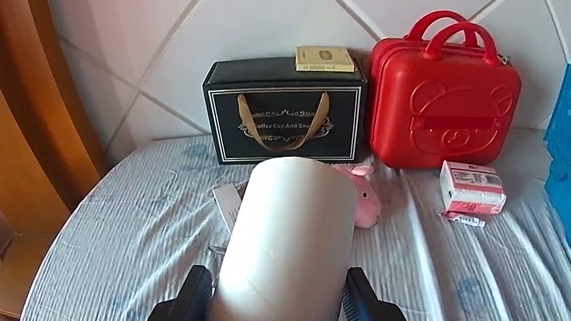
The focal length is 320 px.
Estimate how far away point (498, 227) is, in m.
0.476
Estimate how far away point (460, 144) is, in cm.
52.3
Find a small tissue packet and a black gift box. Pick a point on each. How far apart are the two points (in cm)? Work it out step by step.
Small tissue packet: pixel (474, 188), depth ≈ 48.1 cm
Black gift box: pixel (285, 114), depth ≈ 54.4 cm
Gap across the image ≈ 35.0 cm
Depth gap = 54.4 - 48.1 = 6.3 cm
Straight-line distance = √(gap across the image² + depth gap²) = √(35.0² + 6.3²) = 35.6 cm
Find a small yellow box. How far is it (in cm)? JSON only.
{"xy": [323, 59], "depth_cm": 52.9}
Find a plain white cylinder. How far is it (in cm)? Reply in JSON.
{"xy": [280, 298], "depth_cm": 9.2}
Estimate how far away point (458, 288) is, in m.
0.408
